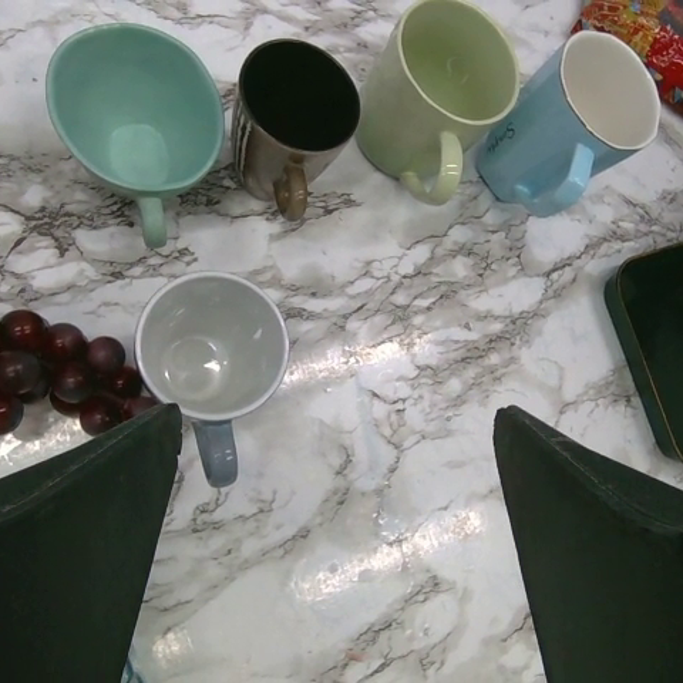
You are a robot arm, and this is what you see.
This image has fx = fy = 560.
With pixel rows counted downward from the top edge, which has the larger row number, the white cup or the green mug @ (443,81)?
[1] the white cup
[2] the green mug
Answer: [1]
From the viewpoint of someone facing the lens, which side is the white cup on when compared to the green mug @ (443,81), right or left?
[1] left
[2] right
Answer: [2]
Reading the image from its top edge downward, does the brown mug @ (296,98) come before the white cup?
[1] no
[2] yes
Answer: [2]
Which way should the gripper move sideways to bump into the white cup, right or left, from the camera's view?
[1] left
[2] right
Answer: [1]
